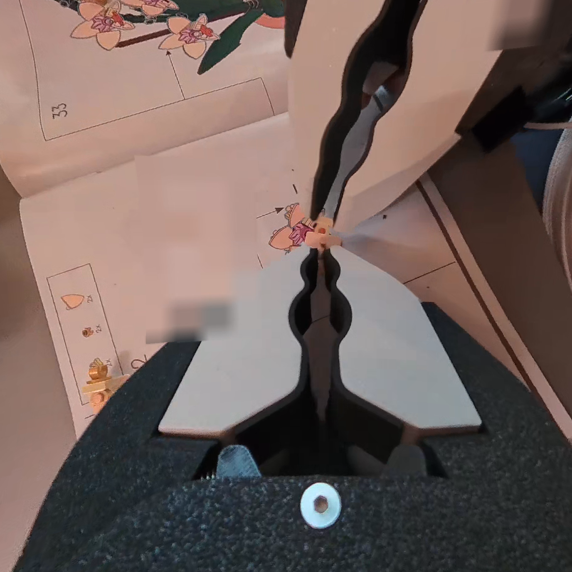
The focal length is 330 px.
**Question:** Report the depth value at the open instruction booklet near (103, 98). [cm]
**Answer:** 16.6

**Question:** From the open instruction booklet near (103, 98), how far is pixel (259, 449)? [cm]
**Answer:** 17.4

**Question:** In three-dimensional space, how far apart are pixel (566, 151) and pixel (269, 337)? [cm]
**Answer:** 22.1

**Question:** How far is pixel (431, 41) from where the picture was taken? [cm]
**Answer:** 9.2

